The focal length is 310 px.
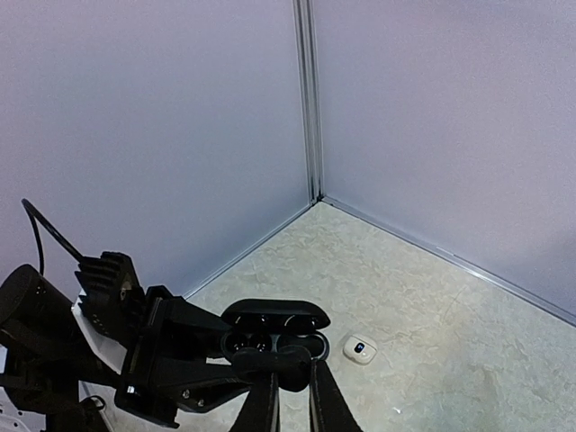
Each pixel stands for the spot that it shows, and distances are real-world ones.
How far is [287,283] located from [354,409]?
28.8 cm

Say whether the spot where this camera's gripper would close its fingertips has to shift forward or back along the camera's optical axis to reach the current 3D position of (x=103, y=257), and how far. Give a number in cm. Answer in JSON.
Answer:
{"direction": "forward", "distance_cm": 4.7}

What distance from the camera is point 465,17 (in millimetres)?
370

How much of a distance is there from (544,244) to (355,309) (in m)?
0.401

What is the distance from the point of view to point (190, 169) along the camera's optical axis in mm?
559

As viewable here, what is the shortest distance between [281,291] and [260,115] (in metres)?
0.370

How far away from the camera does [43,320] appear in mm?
163

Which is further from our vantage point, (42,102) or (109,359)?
(42,102)

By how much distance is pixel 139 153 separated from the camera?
1.538 feet

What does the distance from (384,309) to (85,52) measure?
660mm

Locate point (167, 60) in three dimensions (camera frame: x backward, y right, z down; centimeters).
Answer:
(-43.6, -20.0, -25.4)

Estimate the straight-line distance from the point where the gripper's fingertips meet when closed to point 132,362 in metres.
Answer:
0.139

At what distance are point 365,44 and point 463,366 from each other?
0.623 meters

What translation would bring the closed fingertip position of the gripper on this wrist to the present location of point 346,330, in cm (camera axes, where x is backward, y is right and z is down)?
(-42.2, 10.0, 15.4)

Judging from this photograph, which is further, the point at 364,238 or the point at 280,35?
the point at 364,238

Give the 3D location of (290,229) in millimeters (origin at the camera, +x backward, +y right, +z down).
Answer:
(-752, 3, 35)

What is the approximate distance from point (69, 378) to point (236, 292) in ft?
1.386

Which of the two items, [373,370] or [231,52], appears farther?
[231,52]

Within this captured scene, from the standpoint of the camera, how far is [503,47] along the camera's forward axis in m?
0.352

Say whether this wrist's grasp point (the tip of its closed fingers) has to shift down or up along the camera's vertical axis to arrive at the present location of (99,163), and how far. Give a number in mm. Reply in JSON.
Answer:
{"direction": "up", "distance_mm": 134}

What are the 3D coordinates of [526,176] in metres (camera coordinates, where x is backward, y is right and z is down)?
(-0.428, 0.421, -0.067)

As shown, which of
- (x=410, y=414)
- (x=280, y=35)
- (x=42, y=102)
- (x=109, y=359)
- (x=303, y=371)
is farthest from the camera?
(x=280, y=35)

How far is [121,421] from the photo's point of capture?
388mm

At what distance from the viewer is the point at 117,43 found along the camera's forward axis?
1.187 ft

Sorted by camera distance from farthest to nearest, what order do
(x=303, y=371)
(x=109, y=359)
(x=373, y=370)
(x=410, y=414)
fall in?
(x=373, y=370)
(x=410, y=414)
(x=109, y=359)
(x=303, y=371)

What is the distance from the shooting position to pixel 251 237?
2.485 ft

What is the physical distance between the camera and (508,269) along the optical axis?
53.4 cm
